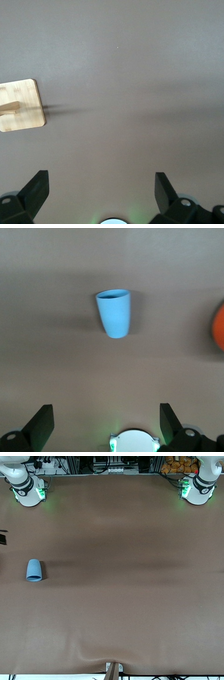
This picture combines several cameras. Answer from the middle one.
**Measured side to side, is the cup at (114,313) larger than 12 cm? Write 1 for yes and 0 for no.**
0

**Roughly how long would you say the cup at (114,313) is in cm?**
11.9 cm

